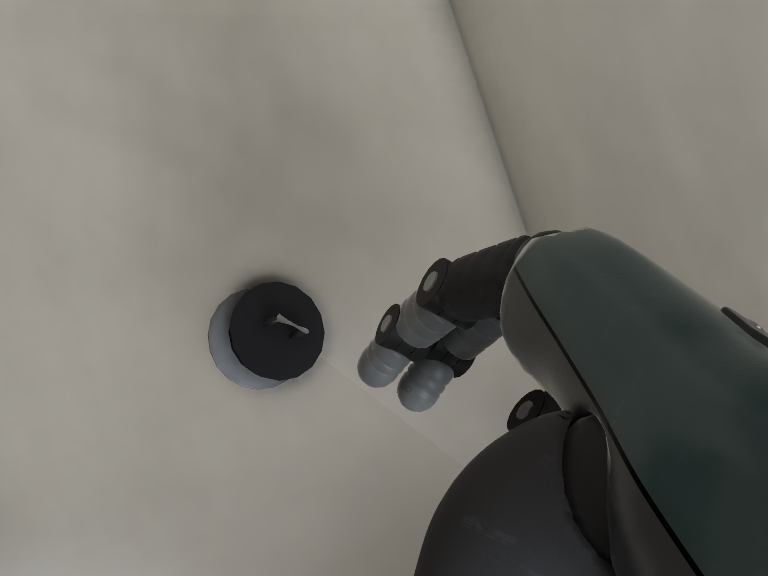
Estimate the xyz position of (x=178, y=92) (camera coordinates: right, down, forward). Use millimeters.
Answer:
(-115, -109, 360)

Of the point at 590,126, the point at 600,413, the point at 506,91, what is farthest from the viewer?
the point at 506,91

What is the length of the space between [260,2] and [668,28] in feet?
0.79

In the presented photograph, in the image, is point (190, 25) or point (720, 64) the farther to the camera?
point (190, 25)

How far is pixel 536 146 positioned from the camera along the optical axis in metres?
0.45

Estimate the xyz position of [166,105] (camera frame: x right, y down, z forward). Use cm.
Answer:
(-12.0, -10.0, 35.5)

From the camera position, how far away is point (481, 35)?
0.47 meters

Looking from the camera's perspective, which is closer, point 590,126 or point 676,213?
point 676,213

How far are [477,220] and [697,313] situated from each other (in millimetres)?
358

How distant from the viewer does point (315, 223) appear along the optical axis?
38.6 cm

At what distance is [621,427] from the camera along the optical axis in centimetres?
8.8

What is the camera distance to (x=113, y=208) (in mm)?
328

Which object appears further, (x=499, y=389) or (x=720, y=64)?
(x=499, y=389)

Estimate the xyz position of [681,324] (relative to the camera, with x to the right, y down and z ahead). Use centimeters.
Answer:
(4.5, 0.6, 9.8)

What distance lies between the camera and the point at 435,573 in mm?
106

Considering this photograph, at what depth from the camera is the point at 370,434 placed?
14.70 inches

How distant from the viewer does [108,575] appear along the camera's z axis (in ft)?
0.95

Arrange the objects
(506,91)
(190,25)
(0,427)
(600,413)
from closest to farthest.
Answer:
(600,413), (0,427), (190,25), (506,91)

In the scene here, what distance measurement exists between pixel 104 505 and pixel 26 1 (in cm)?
25.4

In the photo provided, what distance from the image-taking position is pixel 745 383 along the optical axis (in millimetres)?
81

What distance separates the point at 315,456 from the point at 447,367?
0.17m

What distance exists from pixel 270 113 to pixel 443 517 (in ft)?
1.06

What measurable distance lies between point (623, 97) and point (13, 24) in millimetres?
337
